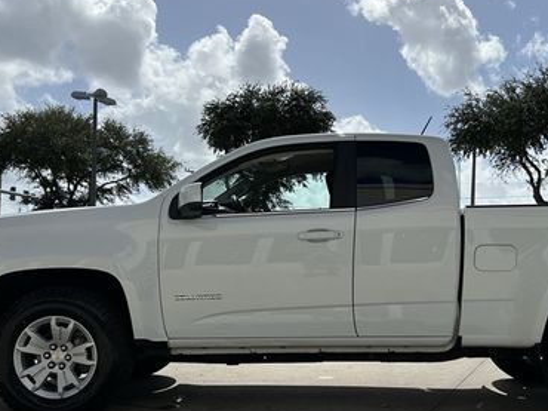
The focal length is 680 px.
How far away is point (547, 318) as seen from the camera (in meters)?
4.68

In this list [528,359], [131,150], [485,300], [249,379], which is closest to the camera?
[485,300]

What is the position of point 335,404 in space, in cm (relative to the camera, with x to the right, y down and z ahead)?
(52, 168, 563)

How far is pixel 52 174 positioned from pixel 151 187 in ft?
18.4

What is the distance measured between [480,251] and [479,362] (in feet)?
11.4

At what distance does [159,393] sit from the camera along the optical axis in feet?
20.1

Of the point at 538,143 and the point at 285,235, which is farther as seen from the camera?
the point at 538,143

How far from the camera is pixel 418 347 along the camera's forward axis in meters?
4.81

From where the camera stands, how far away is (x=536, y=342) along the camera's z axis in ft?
15.3

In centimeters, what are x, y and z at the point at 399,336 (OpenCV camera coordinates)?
(90, 94, 478)

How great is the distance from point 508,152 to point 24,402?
948 inches

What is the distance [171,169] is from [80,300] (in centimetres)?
3867

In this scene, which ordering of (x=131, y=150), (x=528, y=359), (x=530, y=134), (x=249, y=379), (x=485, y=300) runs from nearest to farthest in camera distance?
(x=485, y=300)
(x=528, y=359)
(x=249, y=379)
(x=530, y=134)
(x=131, y=150)

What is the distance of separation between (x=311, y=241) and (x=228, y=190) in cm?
80

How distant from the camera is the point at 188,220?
5015 mm

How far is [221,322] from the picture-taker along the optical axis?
4.92m

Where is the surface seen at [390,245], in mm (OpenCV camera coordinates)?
(831, 285, 4778)

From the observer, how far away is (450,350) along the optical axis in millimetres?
4863

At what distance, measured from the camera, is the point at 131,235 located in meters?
5.07

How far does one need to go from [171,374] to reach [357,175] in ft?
10.8

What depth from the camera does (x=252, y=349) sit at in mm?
4932

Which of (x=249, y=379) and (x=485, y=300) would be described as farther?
(x=249, y=379)

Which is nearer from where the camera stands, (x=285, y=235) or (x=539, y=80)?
(x=285, y=235)
